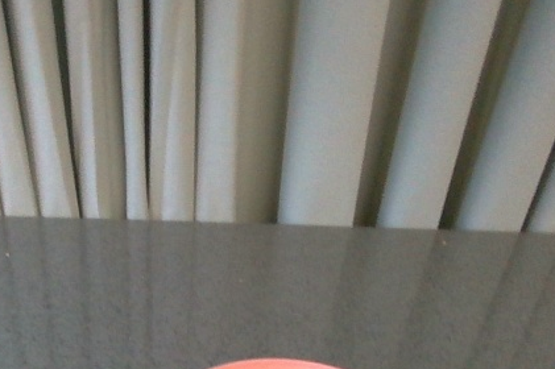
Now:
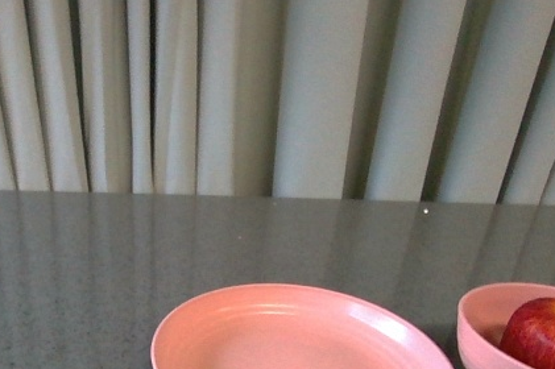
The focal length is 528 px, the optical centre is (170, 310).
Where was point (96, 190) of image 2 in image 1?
[88, 216]
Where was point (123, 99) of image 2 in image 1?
[115, 118]
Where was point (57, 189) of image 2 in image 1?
[46, 214]
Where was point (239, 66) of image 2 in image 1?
[242, 84]
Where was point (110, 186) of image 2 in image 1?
[102, 211]
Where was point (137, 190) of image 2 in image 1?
[132, 215]
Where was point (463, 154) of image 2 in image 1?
[487, 178]
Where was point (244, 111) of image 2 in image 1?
[247, 131]
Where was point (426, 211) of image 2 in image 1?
[444, 243]
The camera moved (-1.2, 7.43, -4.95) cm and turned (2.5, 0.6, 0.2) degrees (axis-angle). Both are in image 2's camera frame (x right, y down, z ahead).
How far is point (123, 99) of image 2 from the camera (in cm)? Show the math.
Match in image 1: (115, 118)
Lens distortion: small
With the camera's turn undone = (115, 118) rotated by (-2.5, -0.6, -0.2) degrees = (110, 144)
Disparity in y = 144 - 99 = 45 px
Pixels from centre = 144 - 310 = -166 px
Depth = (focal length × move down - pixels from centre × move ahead) / disparity = (528 × 7.43 - (-166) × (-4.95)) / 45 = (3923.04 - 821.7) / 45 = 3101.34 / 45 = 68.9 cm
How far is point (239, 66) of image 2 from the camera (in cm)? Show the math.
Match in image 1: (242, 84)
Lens distortion: small
With the camera's turn undone = (242, 84) rotated by (-2.5, -0.6, -0.2) degrees = (234, 111)
Disparity in y = 111 - 66 = 45 px
Pixels from centre = 111 - 310 = -199 px
Depth = (focal length × move down - pixels from centre × move ahead) / disparity = (528 × 7.43 - (-199) × (-4.95)) / 45 = (3923.04 - 985.05) / 45 = 2937.99 / 45 = 65.3 cm
